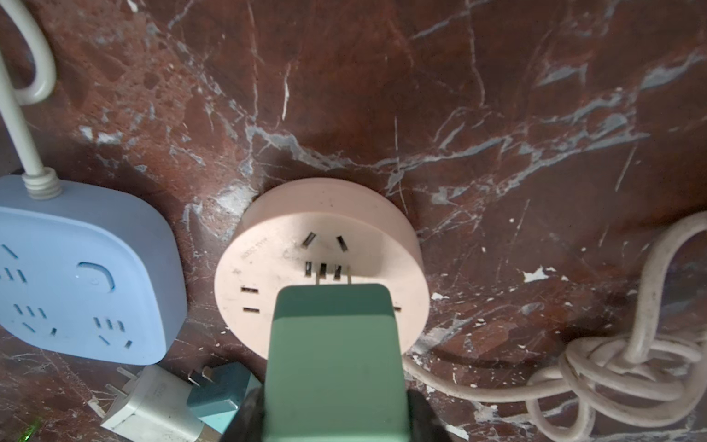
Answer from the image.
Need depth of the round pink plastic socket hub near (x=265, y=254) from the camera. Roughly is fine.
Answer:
It's 13 centimeters away.
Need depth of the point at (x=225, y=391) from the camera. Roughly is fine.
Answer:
It's 20 centimeters away.
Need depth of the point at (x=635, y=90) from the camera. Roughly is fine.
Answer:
It's 12 centimeters away.
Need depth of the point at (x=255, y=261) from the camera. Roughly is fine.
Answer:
It's 13 centimeters away.
